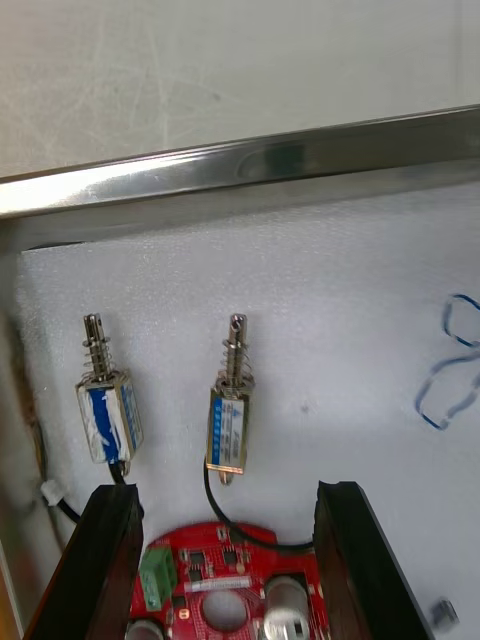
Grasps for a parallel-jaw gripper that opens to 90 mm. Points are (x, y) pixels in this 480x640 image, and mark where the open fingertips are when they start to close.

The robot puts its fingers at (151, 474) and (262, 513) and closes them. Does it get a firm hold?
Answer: No

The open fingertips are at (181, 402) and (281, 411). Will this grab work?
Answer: Yes

